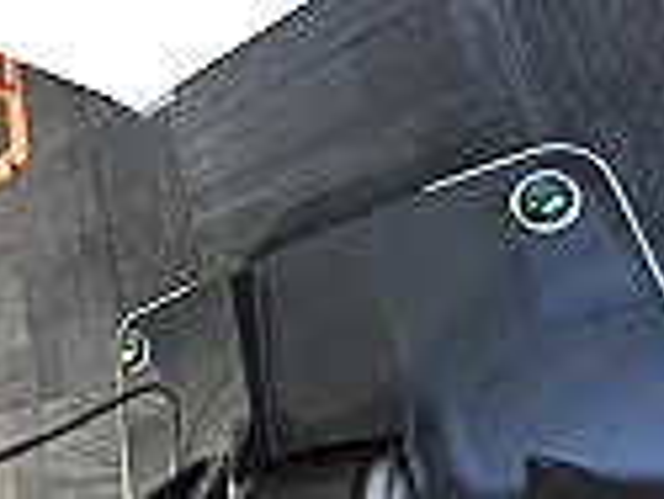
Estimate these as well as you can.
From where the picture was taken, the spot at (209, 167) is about 96.3 centimeters away.
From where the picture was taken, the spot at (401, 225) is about 49.4 centimeters away.
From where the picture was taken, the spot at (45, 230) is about 120.4 centimeters away.
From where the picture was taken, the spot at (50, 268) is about 118.3 centimeters away.
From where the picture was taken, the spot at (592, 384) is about 39.5 centimeters away.
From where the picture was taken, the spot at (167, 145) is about 102.3 centimeters away.
